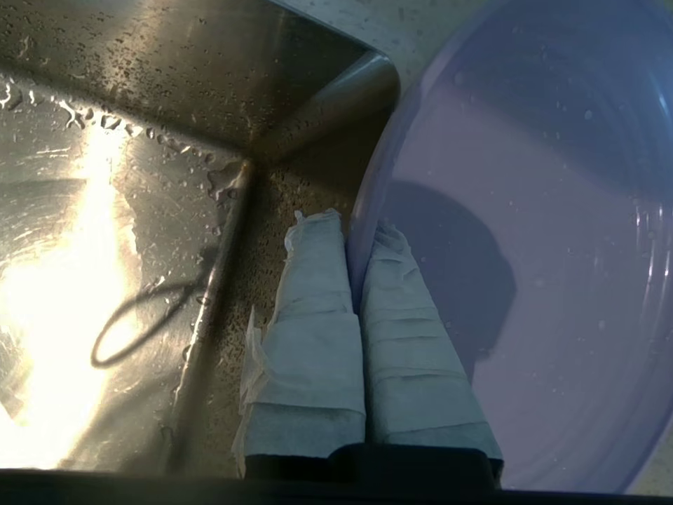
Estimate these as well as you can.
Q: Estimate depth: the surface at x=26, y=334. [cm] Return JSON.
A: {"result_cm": 29.1}
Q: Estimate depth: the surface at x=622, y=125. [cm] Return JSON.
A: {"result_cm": 20.6}
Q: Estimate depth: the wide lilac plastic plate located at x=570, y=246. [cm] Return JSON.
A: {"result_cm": 20.9}
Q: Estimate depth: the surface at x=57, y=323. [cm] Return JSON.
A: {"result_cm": 29.9}
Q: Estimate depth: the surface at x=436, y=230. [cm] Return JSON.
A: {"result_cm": 17.0}
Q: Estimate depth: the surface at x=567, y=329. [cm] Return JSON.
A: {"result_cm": 21.2}
